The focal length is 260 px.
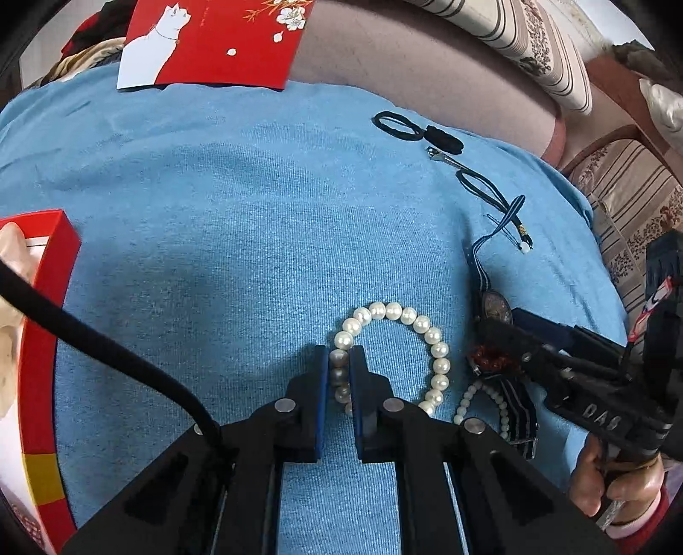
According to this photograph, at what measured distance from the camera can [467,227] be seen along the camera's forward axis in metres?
0.203

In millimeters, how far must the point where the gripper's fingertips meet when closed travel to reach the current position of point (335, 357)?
11

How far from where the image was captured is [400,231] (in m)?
0.170

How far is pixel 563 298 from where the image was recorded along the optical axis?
0.215 meters

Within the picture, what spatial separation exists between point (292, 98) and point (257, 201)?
17.8 centimetres

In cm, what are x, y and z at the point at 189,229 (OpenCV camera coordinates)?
(-8.3, -3.1, 12.6)

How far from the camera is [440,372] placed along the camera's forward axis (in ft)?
0.433

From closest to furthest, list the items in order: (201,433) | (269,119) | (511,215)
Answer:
(201,433) < (511,215) < (269,119)

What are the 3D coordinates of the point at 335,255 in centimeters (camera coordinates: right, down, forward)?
(-0.2, -1.7, 14.7)

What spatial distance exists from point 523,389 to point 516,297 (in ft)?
0.279

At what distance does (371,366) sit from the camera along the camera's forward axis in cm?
12.5

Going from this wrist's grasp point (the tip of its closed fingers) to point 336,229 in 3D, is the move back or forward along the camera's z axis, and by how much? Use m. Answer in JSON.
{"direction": "forward", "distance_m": 0.024}

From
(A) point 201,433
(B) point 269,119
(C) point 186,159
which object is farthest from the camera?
(B) point 269,119

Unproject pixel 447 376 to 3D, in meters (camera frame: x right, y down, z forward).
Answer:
(0.062, 0.052, 0.136)

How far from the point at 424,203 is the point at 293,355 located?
0.503ft

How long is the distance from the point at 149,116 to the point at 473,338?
0.333 meters

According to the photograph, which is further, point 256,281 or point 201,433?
point 256,281

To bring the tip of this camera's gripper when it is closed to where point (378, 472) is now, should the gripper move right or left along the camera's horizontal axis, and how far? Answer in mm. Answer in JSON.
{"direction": "right", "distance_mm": 19}

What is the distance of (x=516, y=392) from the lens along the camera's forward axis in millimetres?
135

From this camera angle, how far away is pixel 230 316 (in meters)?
0.115

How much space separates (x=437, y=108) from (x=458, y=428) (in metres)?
0.470

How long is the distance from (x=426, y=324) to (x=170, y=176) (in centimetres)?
18.5

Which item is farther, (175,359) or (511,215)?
(511,215)

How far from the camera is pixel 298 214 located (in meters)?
0.151

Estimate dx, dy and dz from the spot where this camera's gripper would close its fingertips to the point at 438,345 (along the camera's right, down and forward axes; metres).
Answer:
(0.055, -0.002, 0.006)

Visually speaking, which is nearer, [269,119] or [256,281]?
[256,281]

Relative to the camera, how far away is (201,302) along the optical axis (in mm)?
113
